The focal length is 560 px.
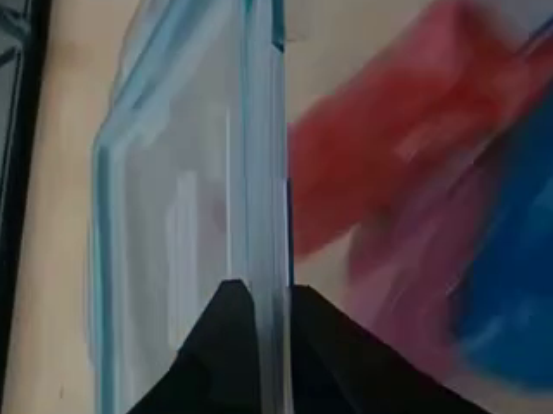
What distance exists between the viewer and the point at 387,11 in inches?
10.59

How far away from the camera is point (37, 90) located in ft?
1.589

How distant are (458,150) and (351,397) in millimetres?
170

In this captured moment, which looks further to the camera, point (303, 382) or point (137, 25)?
point (137, 25)

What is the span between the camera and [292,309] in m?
0.095

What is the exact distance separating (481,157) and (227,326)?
0.531 ft

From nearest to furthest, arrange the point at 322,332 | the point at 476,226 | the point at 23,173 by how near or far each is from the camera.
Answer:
1. the point at 322,332
2. the point at 476,226
3. the point at 23,173

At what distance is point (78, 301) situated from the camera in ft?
1.309

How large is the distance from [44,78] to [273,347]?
0.461m

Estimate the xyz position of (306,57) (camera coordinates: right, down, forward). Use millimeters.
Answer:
(15, -78, 295)

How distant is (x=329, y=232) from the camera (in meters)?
0.242

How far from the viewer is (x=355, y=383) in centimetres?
6.9

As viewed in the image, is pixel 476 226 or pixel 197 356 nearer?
pixel 197 356

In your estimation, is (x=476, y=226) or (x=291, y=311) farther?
(x=476, y=226)

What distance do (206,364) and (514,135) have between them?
17.6 centimetres

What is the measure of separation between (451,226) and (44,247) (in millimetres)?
336

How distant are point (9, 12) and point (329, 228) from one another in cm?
41.7

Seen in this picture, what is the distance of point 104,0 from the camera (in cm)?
43.8

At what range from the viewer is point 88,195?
0.409 metres

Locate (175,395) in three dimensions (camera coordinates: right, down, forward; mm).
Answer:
(-12, 22, 64)

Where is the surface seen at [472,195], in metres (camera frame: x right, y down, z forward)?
(0.073, -0.004, 0.218)

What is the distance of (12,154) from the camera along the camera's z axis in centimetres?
47.0

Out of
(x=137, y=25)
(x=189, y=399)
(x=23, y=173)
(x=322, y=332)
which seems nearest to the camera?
(x=189, y=399)
